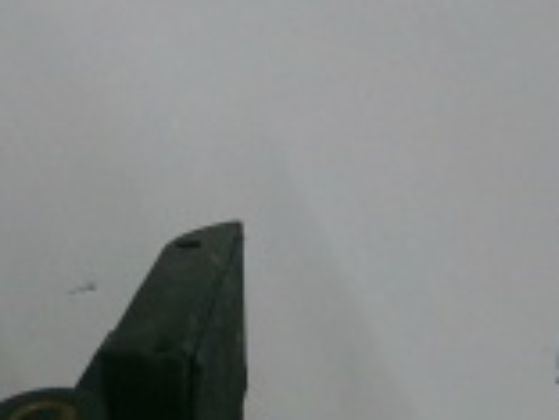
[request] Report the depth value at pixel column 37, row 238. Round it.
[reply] 17 cm
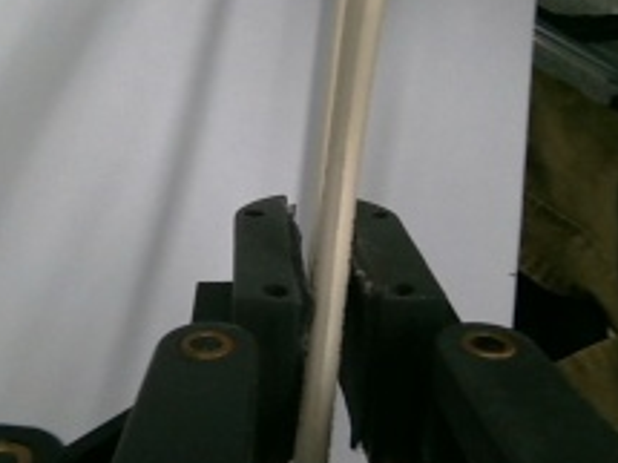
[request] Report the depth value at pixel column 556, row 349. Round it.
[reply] 27 cm
